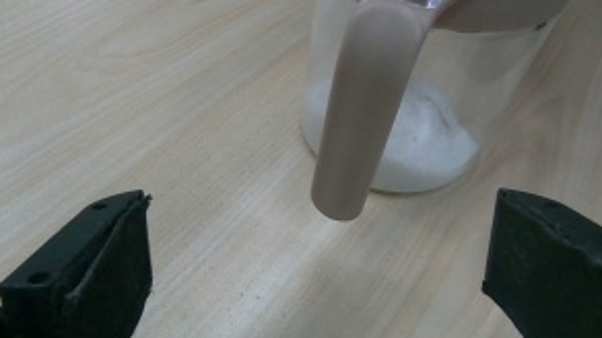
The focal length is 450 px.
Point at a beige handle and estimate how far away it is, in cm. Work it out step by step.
Pixel: (388, 25)
Edge pixels: (334, 77), (398, 106)
Size in the image = sqrt((398 - 334)^2 + (106 - 77)^2) = 70 px
Actual size: about 1.7 cm
Distance = focal length * actual size / size in the image = 450 * 1.7 / 70 = 10.9 cm
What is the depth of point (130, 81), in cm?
21.5
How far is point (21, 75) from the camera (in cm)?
21.3
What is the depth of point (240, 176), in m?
0.183
